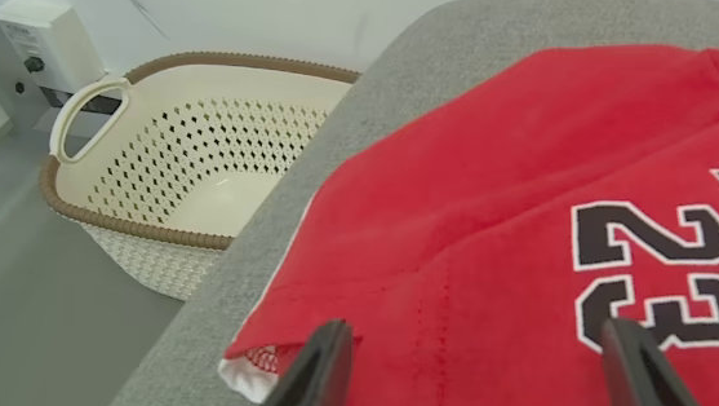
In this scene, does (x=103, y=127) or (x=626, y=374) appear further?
(x=103, y=127)

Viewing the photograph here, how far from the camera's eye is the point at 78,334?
23.60 inches

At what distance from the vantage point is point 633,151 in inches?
5.60

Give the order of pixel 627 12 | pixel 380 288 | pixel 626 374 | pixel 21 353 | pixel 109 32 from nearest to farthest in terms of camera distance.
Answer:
pixel 626 374, pixel 380 288, pixel 627 12, pixel 21 353, pixel 109 32

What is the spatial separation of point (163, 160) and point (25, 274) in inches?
7.24

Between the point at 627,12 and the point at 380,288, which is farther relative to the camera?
the point at 627,12

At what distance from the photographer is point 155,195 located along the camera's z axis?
654 mm

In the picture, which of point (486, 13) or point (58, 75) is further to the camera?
point (58, 75)

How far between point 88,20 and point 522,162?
629 millimetres

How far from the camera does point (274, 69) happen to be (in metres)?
0.589

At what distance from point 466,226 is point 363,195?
0.038 meters

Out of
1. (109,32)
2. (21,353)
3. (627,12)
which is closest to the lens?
(627,12)

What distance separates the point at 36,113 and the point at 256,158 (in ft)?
0.772

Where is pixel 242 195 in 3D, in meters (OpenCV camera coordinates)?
(-0.114, -0.003, 0.656)

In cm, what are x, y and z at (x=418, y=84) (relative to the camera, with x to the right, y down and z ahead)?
(2.6, -5.0, 28.6)

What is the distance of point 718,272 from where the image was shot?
0.103 metres

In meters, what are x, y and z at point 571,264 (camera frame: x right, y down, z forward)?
(0.038, 0.011, 0.110)

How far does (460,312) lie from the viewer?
0.108 metres

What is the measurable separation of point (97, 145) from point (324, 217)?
474 millimetres

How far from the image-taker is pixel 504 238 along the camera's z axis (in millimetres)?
118

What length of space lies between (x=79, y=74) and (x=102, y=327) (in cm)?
26.3

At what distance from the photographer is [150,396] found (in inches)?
7.55

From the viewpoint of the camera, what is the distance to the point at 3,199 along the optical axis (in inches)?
28.66
